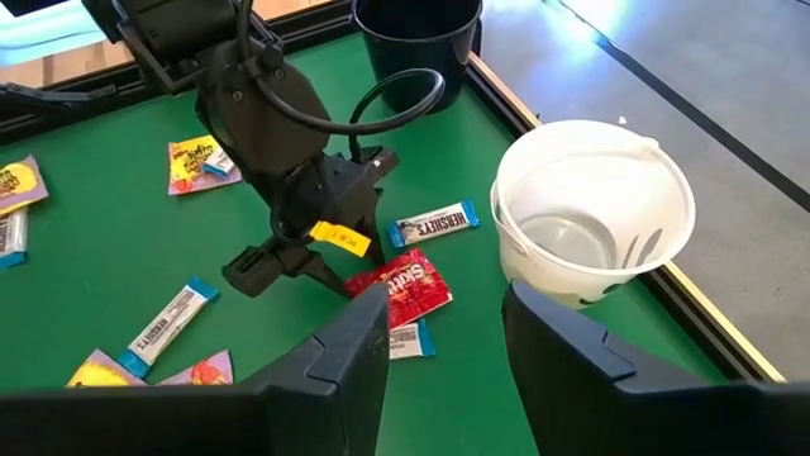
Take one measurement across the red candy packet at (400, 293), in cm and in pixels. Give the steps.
Actual size ≈ 6.1 cm
Endpoints: (386, 263), (413, 319)
Size in pixels = √((413 − 386)² + (319 − 263)²) = 62 px
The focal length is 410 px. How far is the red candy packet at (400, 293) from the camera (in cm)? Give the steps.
Distance = focal length × actual size ÷ size in pixels = 410 × 6.1 ÷ 62 = 40.3 cm
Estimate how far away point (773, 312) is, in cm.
125.9
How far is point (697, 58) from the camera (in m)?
1.943
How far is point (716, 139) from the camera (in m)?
1.653
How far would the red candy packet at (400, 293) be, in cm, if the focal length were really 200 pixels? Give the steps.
Distance = focal length × actual size ÷ size in pixels = 200 × 6.1 ÷ 62 = 19.7 cm
